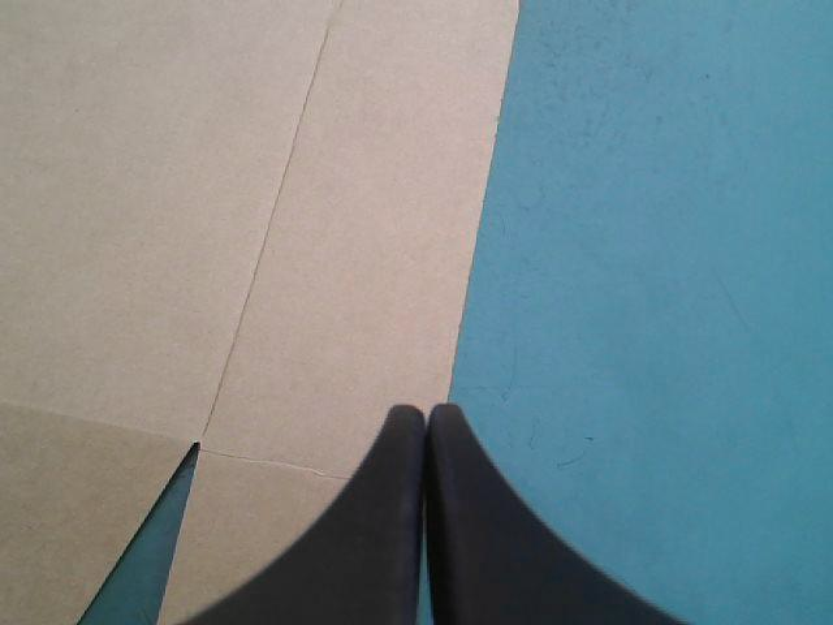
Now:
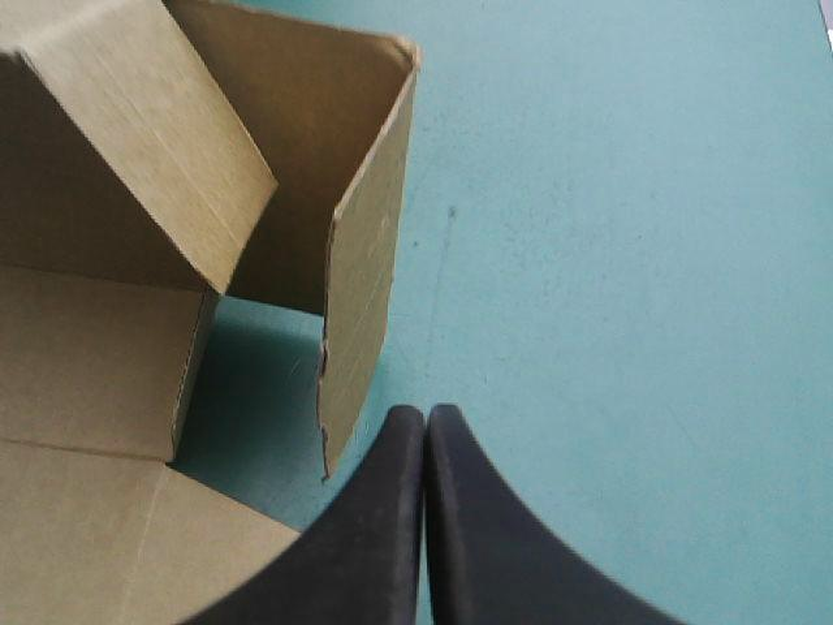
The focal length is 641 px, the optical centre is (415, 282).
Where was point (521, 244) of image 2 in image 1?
[562, 70]
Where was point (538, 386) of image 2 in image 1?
[567, 242]
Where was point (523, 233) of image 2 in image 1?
[567, 58]
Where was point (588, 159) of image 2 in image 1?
out of view
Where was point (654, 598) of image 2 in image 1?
[678, 488]
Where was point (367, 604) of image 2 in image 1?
on the gripper
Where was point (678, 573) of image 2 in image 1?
[709, 463]
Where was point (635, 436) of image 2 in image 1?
[676, 309]
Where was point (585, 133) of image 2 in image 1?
out of view
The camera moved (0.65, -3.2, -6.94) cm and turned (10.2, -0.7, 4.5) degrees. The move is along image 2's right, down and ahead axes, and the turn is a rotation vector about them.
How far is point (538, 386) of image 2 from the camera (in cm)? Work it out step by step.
Same point in image 1: (567, 242)
Lens distortion: small
Without the rotation = (567, 242) rotated by (-10.2, 0.7, -4.5) degrees = (577, 344)
Parallax in y = 344 − 386 = -42 px
Pixels from centre = 344 − 282 = 62 px
Depth = (focal length × move down − pixels from centre × move ahead) ÷ parallax = (641 × (-3.2) − 62 × (-6.94)) ÷ (-42) = (-2051.2 − (-430.28)) ÷ (-42) = -1620.92 ÷ (-42) = 38.6 cm
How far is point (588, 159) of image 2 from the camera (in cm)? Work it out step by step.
Same point in image 1: out of view, so can't triangulate
Estimated depth ≈ 48.4 cm
